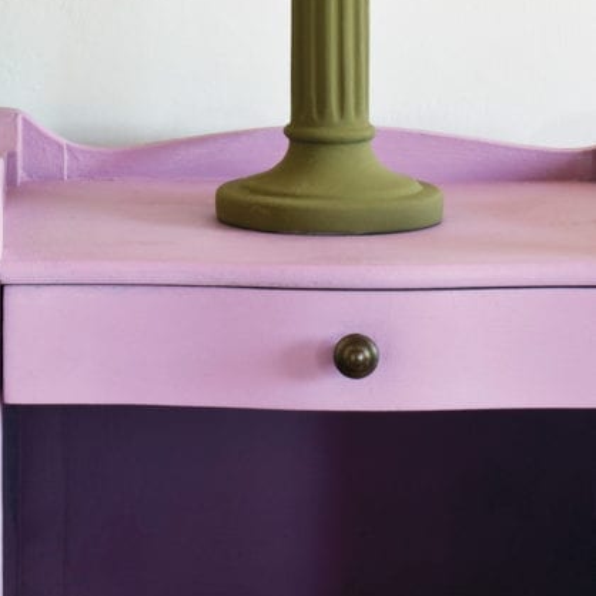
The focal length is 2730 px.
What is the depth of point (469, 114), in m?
1.88
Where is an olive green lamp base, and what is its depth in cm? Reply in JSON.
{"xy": [330, 16], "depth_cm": 167.2}
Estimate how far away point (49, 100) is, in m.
1.88
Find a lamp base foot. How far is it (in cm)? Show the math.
Position in the image: (330, 194)
Edge pixels: (216, 194), (439, 194)
Size in the image = 439 - 216 = 223 px
Physical size ≈ 13.7 cm
Distance = focal length · physical size / size in the image = 2730 · 13.7 / 223 = 167.7 cm
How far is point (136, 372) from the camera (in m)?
1.58
